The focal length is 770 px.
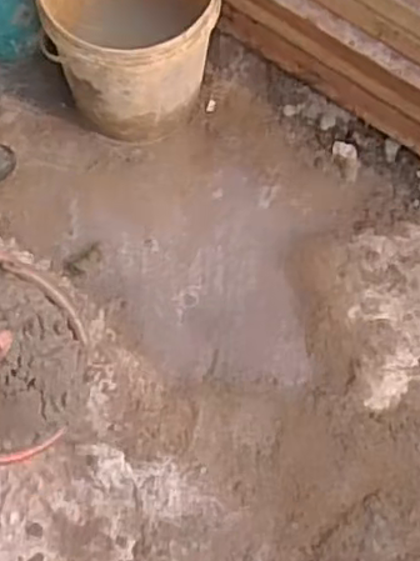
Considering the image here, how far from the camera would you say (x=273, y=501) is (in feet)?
4.506

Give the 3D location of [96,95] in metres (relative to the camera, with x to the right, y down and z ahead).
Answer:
(-0.217, -0.355, 1.450)

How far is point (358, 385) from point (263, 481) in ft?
0.815

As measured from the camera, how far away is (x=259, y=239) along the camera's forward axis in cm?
155.4

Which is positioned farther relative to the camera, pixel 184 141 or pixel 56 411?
pixel 184 141

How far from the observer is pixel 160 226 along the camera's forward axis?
156.9 cm

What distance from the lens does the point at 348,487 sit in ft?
4.561

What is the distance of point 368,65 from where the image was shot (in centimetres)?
149.0

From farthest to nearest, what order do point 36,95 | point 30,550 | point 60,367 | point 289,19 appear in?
1. point 36,95
2. point 289,19
3. point 30,550
4. point 60,367

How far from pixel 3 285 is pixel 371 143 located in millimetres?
1056

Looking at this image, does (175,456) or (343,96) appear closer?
(175,456)

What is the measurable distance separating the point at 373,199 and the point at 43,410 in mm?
982

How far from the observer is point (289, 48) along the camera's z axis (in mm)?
1603

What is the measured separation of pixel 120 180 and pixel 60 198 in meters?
0.131

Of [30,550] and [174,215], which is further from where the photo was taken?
[174,215]

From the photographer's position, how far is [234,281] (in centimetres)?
152.3

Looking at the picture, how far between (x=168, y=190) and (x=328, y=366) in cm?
48.3

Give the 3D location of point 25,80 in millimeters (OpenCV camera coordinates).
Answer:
(-422, -458, 1718)

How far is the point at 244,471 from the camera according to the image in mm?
1385

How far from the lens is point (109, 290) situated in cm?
151.1

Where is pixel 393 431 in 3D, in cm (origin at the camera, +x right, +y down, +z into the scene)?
(32.7, 27.0, 142.1)

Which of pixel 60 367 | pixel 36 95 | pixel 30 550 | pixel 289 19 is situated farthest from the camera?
pixel 36 95

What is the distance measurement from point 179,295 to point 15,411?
0.741m
